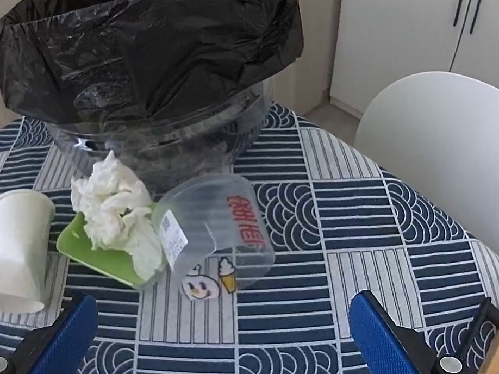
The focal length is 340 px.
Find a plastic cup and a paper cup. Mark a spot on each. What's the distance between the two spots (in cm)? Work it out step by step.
Plastic cup: pixel (212, 213), depth: about 20.4 cm
Paper cup: pixel (19, 216), depth: about 23.2 cm
Gap in the image plane: about 15.5 cm
Depth gap = 23.2 - 20.4 = 2.8 cm
Straight-line distance = sqrt(gap in the image plane^2 + depth gap^2) = sqrt(15.5^2 + 2.8^2) = 15.8 cm
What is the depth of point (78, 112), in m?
0.209
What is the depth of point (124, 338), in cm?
23.1
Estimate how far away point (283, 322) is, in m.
0.230
